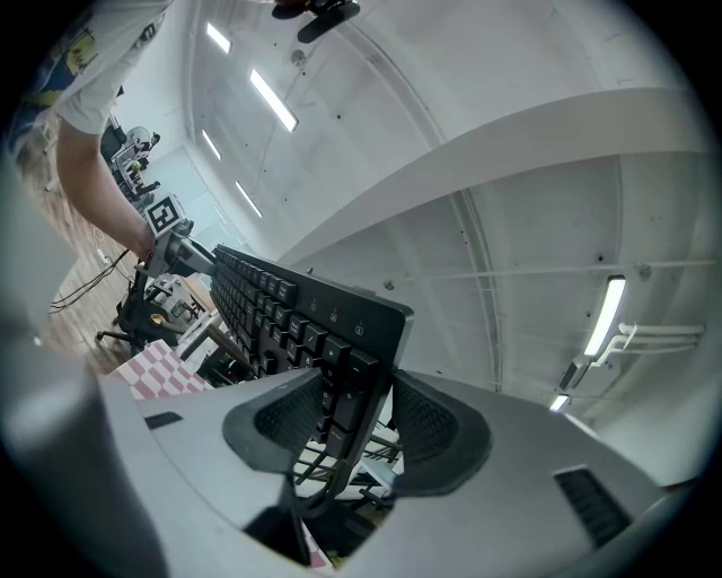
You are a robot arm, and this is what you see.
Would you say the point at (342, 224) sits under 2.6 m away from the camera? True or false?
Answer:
True
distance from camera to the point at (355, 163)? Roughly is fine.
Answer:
The camera is 2.5 m from the point at (355, 163).
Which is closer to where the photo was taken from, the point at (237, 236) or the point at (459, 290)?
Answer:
The point at (459, 290) is in front.
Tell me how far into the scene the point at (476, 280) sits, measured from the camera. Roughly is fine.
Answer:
The camera is 2.4 m from the point at (476, 280).
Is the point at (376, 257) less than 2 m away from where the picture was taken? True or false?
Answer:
False
